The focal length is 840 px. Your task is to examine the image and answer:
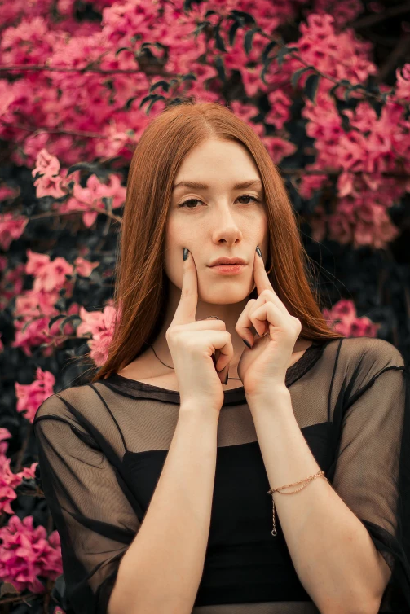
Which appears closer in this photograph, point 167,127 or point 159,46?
point 167,127

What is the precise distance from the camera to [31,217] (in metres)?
2.46

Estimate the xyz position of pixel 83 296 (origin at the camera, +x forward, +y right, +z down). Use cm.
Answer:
(237, -34, -3)

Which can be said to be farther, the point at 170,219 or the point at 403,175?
the point at 403,175

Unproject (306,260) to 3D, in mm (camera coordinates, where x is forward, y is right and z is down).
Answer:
(2244, 272, -123)

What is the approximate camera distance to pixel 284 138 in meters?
2.53

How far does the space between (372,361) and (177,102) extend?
3.20ft

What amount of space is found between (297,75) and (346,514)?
4.17 ft

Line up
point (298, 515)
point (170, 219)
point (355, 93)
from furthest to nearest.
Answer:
1. point (355, 93)
2. point (170, 219)
3. point (298, 515)

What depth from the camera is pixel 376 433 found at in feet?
5.00

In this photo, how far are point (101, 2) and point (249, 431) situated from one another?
178 centimetres

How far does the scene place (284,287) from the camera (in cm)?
175

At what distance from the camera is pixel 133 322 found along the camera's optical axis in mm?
1785

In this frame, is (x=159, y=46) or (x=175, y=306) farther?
(x=159, y=46)

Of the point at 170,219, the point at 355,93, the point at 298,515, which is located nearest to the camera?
the point at 298,515

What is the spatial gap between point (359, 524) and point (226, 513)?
247 millimetres

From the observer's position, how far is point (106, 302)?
2.28 metres

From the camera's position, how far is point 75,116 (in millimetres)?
2671

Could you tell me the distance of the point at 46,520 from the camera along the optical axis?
2.24m

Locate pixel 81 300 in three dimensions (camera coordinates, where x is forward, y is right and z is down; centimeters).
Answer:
(236, -35, -2)

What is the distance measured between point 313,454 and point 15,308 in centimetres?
127

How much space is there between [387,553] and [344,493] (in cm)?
12

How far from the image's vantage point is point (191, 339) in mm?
1539
